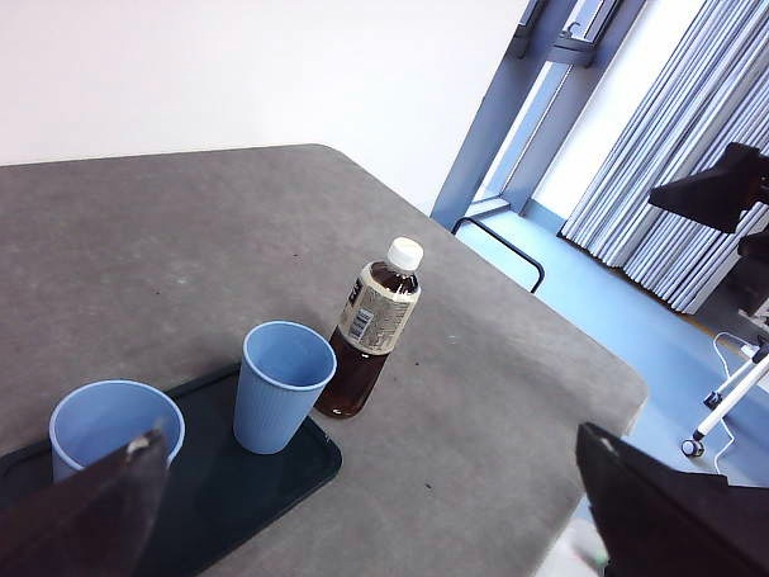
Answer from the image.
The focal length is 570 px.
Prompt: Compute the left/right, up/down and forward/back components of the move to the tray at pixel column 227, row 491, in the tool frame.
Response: 13.0 centimetres to the left, then 26.2 centimetres down, then 31.5 centimetres forward

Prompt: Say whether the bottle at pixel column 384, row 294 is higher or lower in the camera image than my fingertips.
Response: higher

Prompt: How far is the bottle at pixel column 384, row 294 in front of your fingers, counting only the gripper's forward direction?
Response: 39.8 centimetres

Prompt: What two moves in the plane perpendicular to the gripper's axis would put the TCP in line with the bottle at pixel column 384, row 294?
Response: 0.9 centimetres to the right, then 10.7 centimetres down

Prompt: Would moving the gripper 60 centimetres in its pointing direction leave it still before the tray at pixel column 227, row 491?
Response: nope

